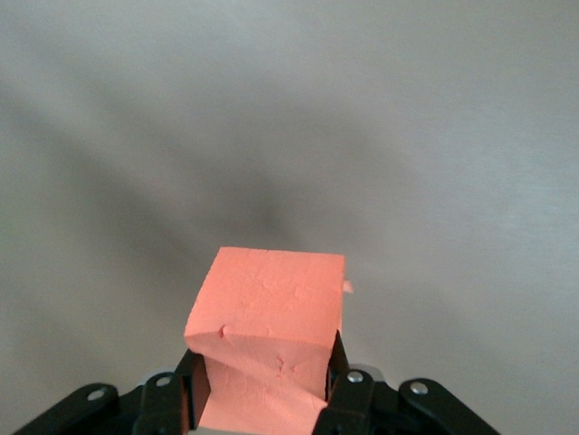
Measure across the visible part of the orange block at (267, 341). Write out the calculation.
Physical span ≈ 5.3 cm
Edge pixels: (184, 336), (332, 346)
Span in the image = √((332 - 184)² + (346 - 336)²) = 148 px
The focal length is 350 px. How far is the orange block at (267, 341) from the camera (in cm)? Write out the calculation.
Distance = focal length · physical span / span in the image = 350 · 5.3 / 148 = 12.5 cm
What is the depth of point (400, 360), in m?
0.317
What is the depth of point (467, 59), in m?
0.257
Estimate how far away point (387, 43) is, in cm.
27.1
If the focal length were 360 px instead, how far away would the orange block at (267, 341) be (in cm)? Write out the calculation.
Distance = focal length · physical span / span in the image = 360 · 5.3 / 148 = 12.9 cm
